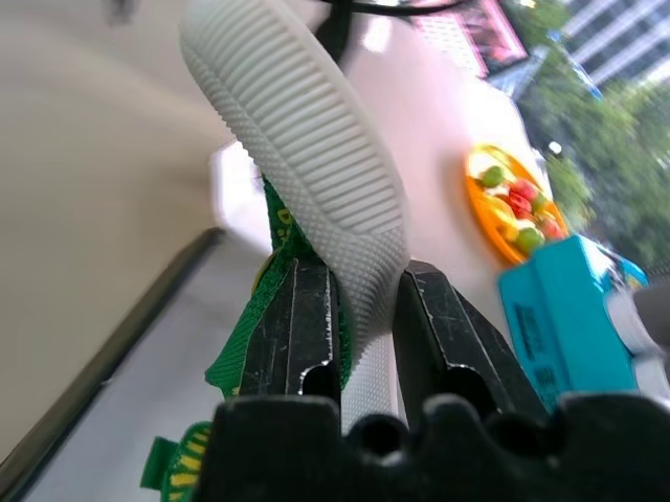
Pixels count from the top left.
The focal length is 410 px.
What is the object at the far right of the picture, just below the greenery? It is a teal, box-shaped object.
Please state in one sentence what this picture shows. The picture shows a black gripper holding a white, ridged object resembling a slipper or shoe sole above a pale surface, with colourful items and a window nearby.
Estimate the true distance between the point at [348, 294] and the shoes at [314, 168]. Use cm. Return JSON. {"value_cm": 2.5}
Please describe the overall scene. A black gripper grasps a white, textured item that looks like the sole of a slipper, with green and yellow material beside it. On the pale surface behind it are an orange dish of colourful, fruit-like items and a teal box-shaped object. Trees and a building are visible in the blurred background at the upper right.
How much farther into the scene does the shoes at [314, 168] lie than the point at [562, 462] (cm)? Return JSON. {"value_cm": 2.4}
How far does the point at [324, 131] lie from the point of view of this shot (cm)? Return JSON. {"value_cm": 7.3}
